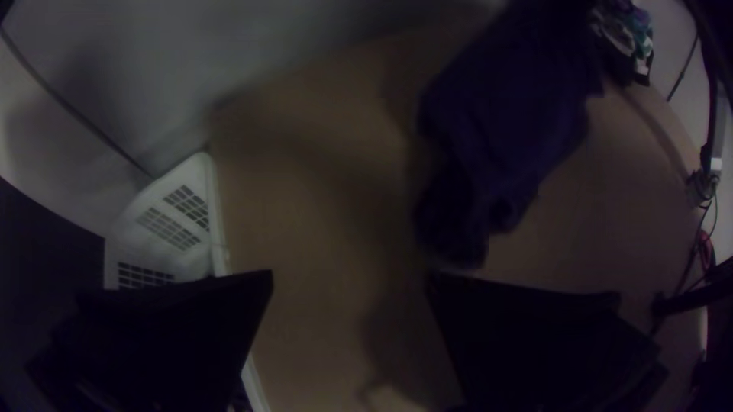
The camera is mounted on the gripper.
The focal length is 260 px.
<question>How much distance separates the camera from the point at (333, 20)? Use a full sentence.</question>
<answer>The point at (333, 20) appears at a camera distance of 53.9 cm.</answer>
<question>what's the gap in depth from the point at (179, 289) to the point at (169, 59)
Use a full sentence.</question>
<answer>Measured from the camera, the point at (169, 59) sits behind the point at (179, 289) by 39.8 cm.</answer>
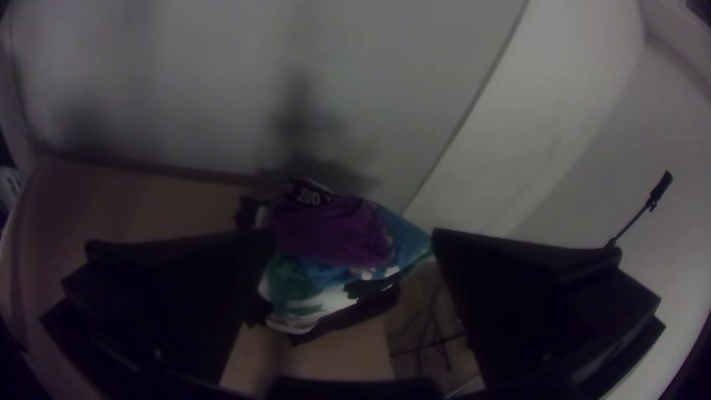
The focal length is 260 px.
<question>How much distance separates the camera from the point at (239, 68)? Use a full sentence.</question>
<answer>The point at (239, 68) appears at a camera distance of 53.4 cm.</answer>
